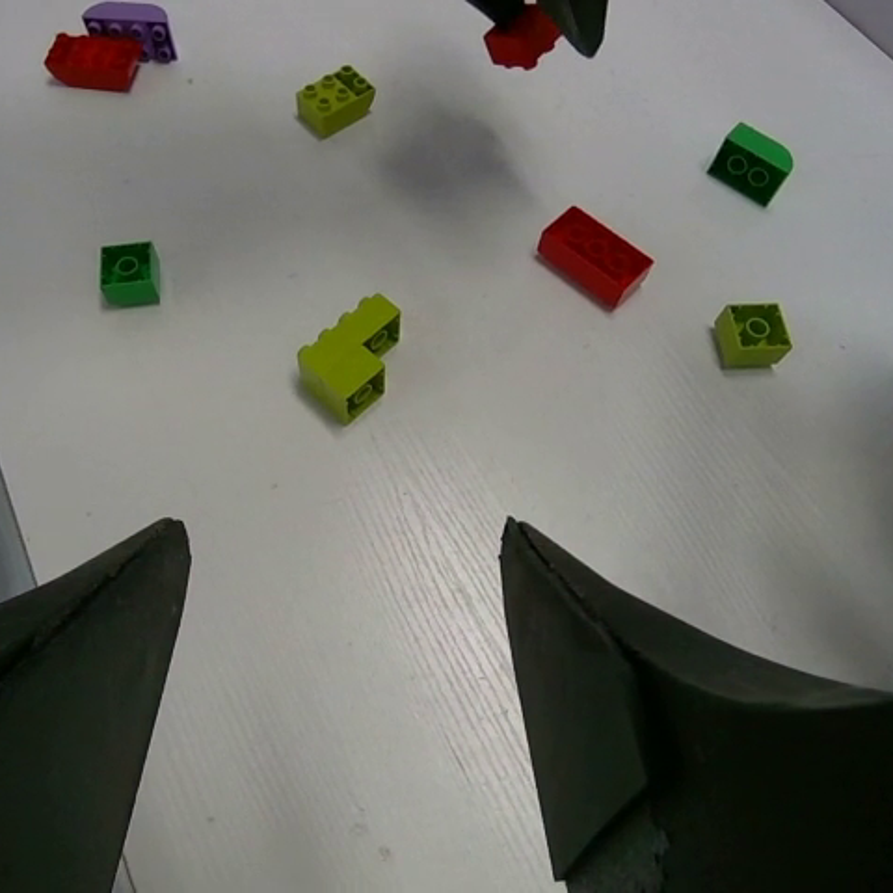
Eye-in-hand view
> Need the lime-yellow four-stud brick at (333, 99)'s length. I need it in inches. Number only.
2.1
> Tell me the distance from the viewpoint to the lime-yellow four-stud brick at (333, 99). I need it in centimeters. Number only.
50.6
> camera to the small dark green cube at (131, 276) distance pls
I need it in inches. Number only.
17.4
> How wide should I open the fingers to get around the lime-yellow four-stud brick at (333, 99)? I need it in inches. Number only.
1.5
